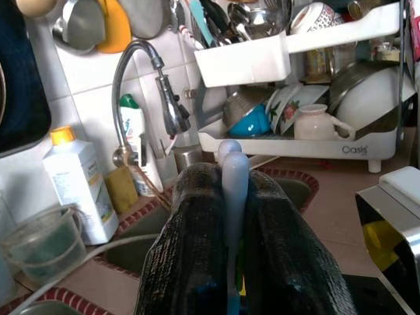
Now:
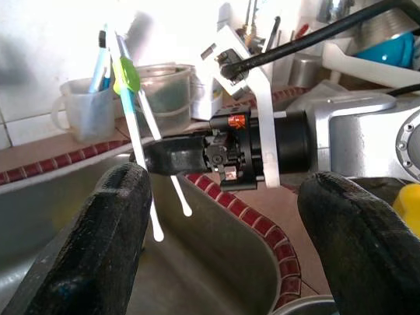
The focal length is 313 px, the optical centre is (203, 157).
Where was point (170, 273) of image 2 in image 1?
out of view
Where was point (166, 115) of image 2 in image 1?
[55, 261]
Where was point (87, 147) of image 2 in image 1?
out of view
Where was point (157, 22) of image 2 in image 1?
[35, 174]
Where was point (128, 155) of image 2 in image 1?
[32, 308]
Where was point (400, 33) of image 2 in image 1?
[252, 108]
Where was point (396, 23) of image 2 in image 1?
[246, 101]
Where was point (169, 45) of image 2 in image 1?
[51, 191]
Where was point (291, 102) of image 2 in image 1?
hidden
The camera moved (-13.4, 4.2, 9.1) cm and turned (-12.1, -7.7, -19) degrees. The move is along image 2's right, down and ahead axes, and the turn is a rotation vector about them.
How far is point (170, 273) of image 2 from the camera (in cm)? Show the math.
Same point in image 1: out of view, so can't triangulate
Depth ≈ 44.8 cm
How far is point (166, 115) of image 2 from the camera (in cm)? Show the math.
Same point in image 1: (55, 261)
Lens distortion: small
With the camera's turn undone = (55, 261) rotated by (12.1, 7.7, 19) degrees = (94, 147)
Disparity in x = 94 - 166 = -72 px
Pixels from centre = 94 - 203 = -109 px
Depth = (focal length * move right - pixels from centre * move ahead) / disparity = (313 * (-13.4) - (-109) * 9.1) / (-72) = (-4194.2 - (-991.9)) / (-72) = -3202.3 / (-72) = 44.5 cm
